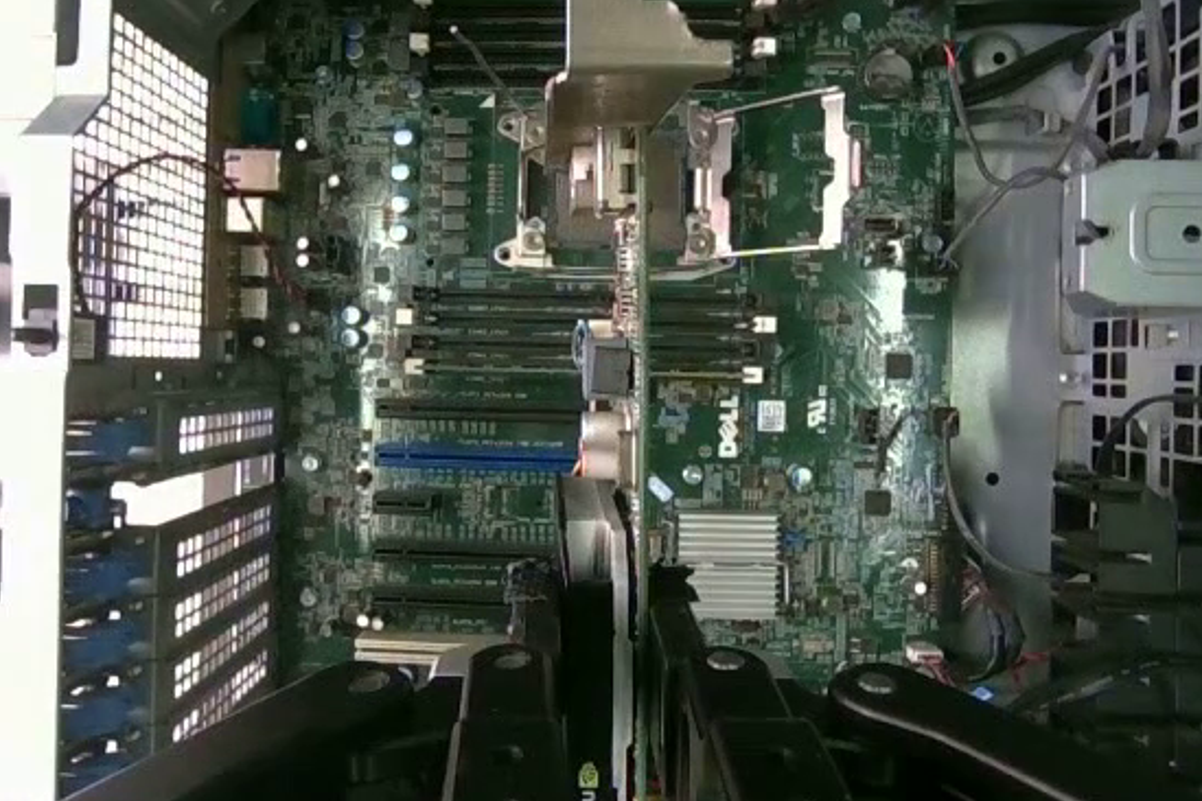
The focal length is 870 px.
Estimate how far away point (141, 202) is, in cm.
29.5
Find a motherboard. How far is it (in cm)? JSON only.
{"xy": [513, 314], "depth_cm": 37.2}
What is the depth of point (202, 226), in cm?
33.8
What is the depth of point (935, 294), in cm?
36.4
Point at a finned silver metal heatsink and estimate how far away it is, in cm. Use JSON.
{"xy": [730, 563], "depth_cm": 36.2}
